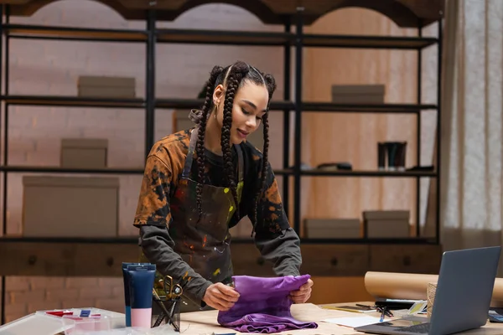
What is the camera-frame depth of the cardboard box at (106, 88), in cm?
432.4
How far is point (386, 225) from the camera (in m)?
4.480
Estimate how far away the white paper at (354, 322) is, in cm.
208.2
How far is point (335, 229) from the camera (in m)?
4.438
